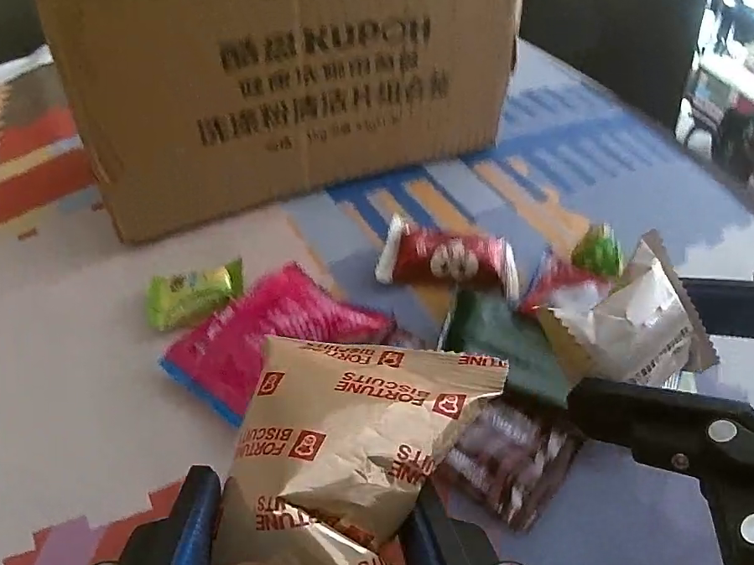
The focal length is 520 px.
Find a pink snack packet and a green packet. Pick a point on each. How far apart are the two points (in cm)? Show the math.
Pink snack packet: at (217, 359), depth: about 18.2 cm
Green packet: at (175, 298), depth: about 21.6 cm
Offset in the image plane: about 3.5 cm
Depth offset = 21.6 - 18.2 = 3.4 cm
Distance = sqrt(offset in the image plane^2 + depth offset^2) = sqrt(3.5^2 + 3.4^2) = 4.9 cm
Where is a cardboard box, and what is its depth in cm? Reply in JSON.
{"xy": [240, 56], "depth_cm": 18.9}
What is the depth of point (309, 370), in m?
0.120
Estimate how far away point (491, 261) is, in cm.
20.9
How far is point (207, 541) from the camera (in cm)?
10.3
